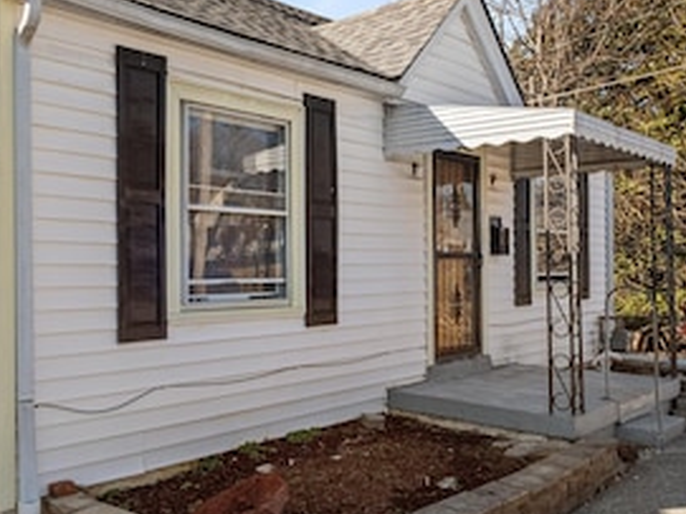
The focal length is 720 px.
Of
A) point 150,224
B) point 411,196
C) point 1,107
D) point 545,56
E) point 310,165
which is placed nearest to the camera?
point 1,107

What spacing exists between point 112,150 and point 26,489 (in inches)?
84.3

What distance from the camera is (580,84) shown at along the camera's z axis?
20040 millimetres

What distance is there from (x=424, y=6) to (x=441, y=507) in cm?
581

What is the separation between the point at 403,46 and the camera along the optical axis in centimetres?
756

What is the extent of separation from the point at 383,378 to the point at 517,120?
254 cm

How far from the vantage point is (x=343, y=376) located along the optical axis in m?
6.40

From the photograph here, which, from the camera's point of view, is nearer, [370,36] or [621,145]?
[621,145]

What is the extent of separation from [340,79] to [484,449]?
3180 millimetres

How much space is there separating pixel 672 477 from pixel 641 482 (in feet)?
0.97

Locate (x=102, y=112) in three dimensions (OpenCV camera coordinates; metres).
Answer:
(-1.54, -0.92, 4.41)

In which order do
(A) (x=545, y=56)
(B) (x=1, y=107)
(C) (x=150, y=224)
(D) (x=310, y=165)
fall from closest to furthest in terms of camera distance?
(B) (x=1, y=107) < (C) (x=150, y=224) < (D) (x=310, y=165) < (A) (x=545, y=56)

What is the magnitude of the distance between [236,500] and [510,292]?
558cm

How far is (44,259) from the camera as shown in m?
4.04

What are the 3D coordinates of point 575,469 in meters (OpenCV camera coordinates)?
(1.49, 1.42, 5.24)

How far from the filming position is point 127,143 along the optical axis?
4.53m

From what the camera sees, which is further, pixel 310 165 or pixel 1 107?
pixel 310 165

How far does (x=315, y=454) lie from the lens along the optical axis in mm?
5436

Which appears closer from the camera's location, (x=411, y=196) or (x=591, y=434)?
(x=591, y=434)

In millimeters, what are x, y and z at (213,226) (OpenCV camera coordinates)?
(-979, -228, 5304)

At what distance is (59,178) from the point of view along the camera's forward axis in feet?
13.6

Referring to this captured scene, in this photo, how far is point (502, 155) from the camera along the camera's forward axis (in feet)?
28.3

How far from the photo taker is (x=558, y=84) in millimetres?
19923
